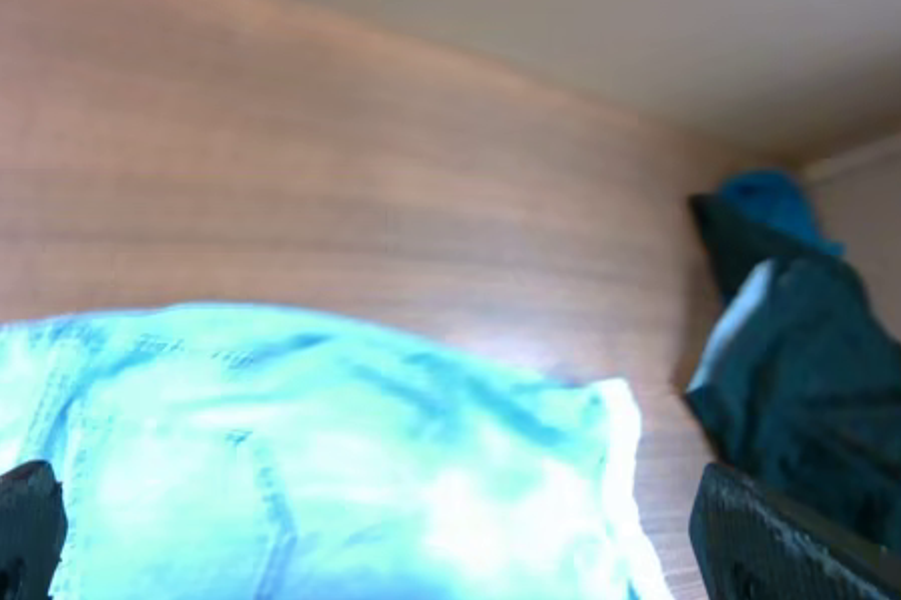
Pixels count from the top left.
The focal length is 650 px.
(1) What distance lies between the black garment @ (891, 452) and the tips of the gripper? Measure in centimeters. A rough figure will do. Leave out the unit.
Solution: 39
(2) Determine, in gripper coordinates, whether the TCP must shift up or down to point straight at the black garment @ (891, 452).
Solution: down
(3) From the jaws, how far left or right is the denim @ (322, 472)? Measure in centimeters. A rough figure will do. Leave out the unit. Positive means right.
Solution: -4
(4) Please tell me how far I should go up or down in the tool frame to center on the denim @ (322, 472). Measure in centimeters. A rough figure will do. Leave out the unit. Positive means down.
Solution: 22
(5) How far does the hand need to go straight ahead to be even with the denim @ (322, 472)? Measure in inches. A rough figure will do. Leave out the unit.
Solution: 9
